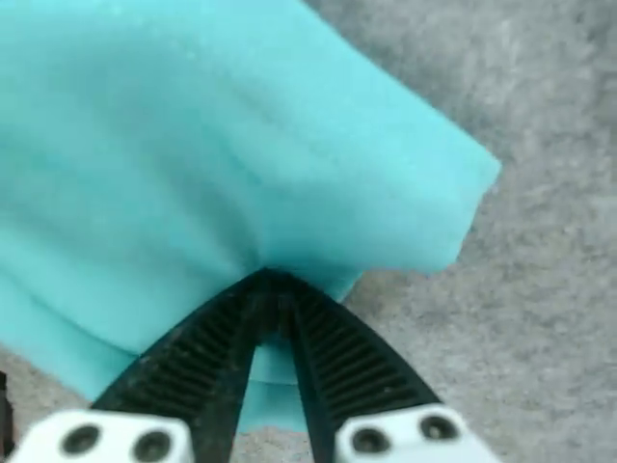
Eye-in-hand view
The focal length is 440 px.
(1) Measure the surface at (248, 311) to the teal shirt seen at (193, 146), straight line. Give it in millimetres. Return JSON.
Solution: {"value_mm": 42}
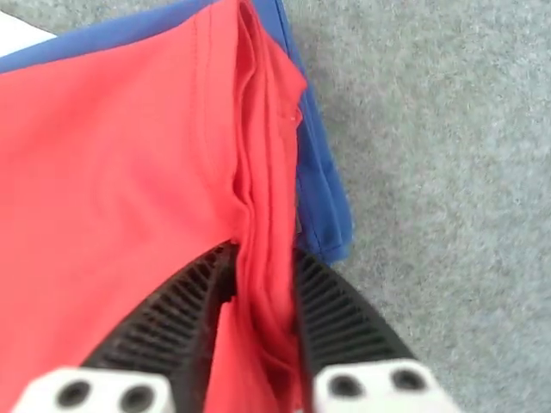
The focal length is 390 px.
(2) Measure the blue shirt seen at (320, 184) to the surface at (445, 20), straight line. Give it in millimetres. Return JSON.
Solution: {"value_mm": 133}
